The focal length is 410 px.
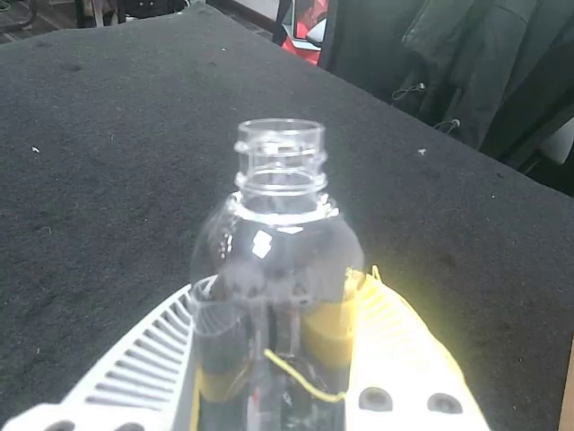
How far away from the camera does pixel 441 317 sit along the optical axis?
26.2 cm

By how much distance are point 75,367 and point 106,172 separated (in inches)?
5.61

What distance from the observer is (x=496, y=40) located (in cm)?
52.3

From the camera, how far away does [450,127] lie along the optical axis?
604 mm

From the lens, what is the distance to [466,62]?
55.2 centimetres

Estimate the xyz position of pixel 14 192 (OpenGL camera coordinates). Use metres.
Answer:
(-0.167, 0.011, -0.261)

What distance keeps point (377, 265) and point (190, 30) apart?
1.171 feet

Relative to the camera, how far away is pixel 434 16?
53.3cm

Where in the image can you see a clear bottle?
[280,202]

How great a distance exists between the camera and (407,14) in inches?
22.58

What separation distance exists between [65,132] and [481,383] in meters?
0.33

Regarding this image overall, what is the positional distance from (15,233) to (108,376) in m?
0.19

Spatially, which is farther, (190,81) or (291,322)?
(190,81)

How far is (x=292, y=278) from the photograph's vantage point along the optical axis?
0.284 ft

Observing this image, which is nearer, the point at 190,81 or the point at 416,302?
the point at 416,302

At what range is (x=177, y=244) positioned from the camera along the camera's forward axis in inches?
10.11

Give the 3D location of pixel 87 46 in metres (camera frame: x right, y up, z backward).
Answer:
(-0.188, 0.162, -0.405)

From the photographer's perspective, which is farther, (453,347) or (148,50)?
(148,50)
